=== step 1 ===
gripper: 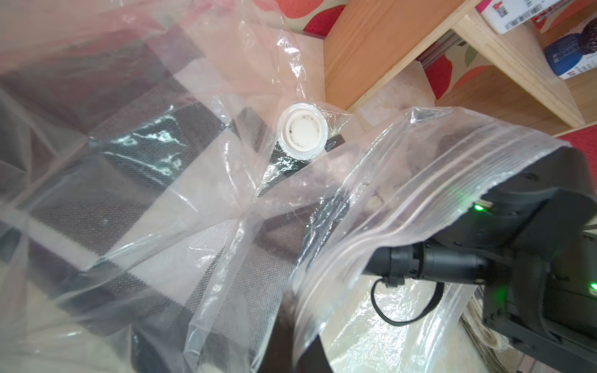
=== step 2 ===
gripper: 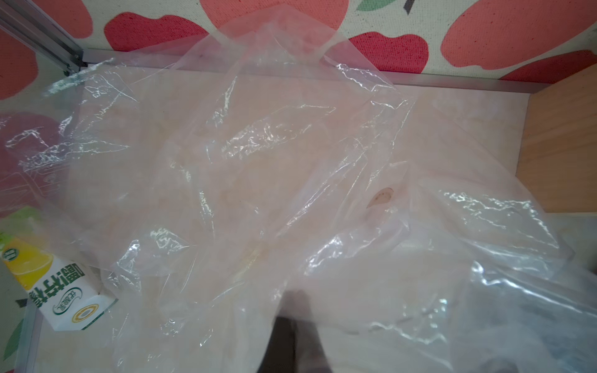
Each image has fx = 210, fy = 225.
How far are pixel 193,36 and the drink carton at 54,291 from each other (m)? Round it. 0.34
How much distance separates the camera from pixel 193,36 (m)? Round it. 0.31
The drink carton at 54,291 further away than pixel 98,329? No
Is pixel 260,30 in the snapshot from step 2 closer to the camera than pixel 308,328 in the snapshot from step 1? No
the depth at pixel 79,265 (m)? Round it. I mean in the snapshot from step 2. 0.24
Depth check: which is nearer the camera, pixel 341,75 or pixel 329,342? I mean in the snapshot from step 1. pixel 329,342
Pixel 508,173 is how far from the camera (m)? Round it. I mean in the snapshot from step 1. 0.09
